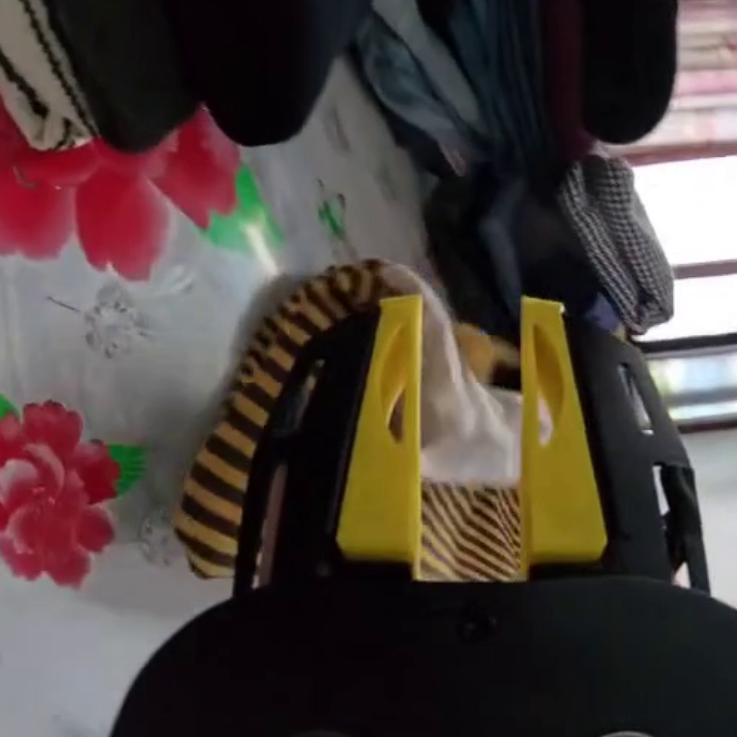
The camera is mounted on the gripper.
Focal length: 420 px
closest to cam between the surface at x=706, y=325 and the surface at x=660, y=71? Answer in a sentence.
Of the two, the surface at x=706, y=325 and the surface at x=660, y=71, the one nearest the camera is the surface at x=660, y=71.
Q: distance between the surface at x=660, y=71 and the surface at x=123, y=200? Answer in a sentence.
The distance separating the surface at x=660, y=71 and the surface at x=123, y=200 is roughly 0.47 meters.
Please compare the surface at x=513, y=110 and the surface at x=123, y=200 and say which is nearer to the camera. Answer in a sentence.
From the camera's viewpoint, the closer of the surface at x=513, y=110 and the surface at x=123, y=200 is the surface at x=123, y=200.
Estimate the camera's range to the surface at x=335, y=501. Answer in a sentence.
Relative to the camera, the surface at x=335, y=501 sits at a depth of 0.07 meters.
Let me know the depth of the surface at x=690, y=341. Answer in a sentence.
The estimated depth of the surface at x=690, y=341 from the camera is 1.85 meters.
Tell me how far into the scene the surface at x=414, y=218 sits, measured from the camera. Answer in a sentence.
Looking through the camera, the surface at x=414, y=218 is about 0.52 meters away.
